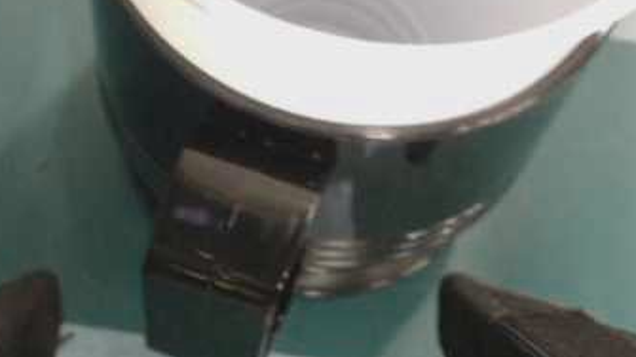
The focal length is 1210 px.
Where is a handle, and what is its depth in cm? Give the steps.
Location: (243, 196)
Endpoints: (160, 220), (299, 265)
Size in the image = sqrt((299 - 160)**2 + (265 - 220)**2) = 146 px
Physical size ~ 1.6 cm
Distance from the camera = focal length * physical size / size in the image = 1210 * 1.6 / 146 = 13.3 cm
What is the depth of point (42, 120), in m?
0.21
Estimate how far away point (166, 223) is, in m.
0.14
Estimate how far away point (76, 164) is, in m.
0.20
